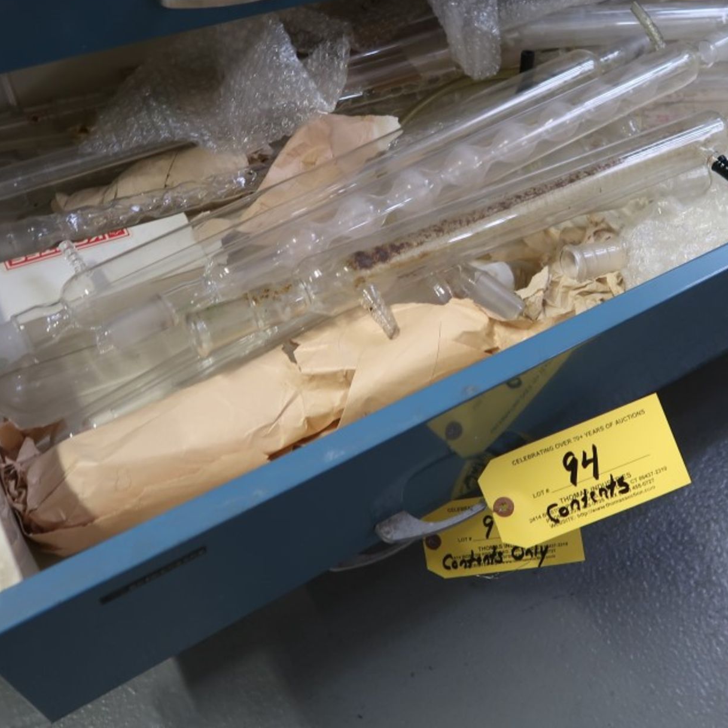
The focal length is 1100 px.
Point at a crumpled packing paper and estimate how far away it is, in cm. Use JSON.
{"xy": [256, 414], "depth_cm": 66.8}
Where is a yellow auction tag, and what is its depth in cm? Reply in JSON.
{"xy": [583, 474], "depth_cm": 72.2}
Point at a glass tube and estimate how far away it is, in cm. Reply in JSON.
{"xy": [317, 219], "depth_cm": 76.8}
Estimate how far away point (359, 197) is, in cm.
78.1
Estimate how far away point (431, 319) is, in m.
0.710
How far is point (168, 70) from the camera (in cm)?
83.0
